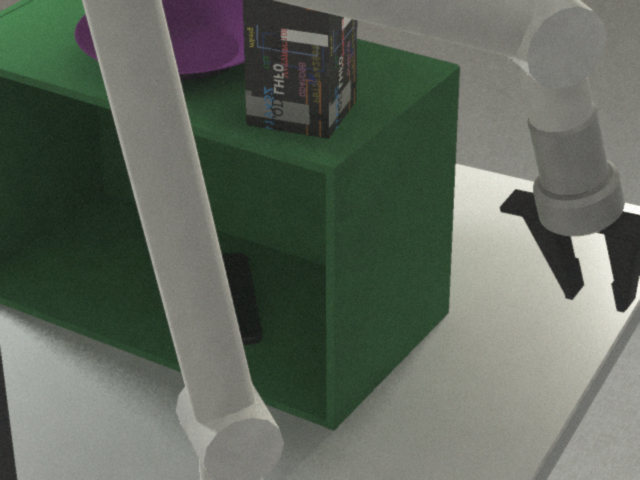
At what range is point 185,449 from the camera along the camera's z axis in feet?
4.517

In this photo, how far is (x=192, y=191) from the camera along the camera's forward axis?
107.8cm

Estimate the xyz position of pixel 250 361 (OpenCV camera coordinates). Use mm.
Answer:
(-61, 106, 1468)

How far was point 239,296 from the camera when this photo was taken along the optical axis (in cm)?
154.1

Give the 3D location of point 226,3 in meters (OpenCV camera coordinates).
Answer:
(-0.083, -0.209, 1.484)

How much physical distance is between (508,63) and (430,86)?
2.455 m

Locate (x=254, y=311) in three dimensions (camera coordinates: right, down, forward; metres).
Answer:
(-0.059, 0.065, 1.520)

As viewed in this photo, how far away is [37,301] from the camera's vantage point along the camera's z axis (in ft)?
5.084

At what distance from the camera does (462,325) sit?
5.011 ft

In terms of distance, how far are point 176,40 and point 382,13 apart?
16.41 inches

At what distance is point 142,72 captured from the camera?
101.9 centimetres

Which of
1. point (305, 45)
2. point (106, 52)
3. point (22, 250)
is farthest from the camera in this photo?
point (22, 250)

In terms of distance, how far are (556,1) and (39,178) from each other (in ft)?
2.187

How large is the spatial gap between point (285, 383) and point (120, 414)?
5.64 inches

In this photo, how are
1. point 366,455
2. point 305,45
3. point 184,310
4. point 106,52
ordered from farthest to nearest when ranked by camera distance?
point 366,455 > point 305,45 > point 184,310 > point 106,52

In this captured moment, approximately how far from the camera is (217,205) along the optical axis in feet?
5.381

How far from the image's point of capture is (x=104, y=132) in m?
1.678

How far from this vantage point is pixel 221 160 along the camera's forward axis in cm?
161.0

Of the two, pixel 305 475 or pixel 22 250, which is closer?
pixel 305 475

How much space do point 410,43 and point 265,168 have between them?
235.1 cm

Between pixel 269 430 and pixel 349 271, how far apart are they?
19.6 centimetres

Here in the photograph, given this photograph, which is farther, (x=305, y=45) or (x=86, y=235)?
(x=86, y=235)
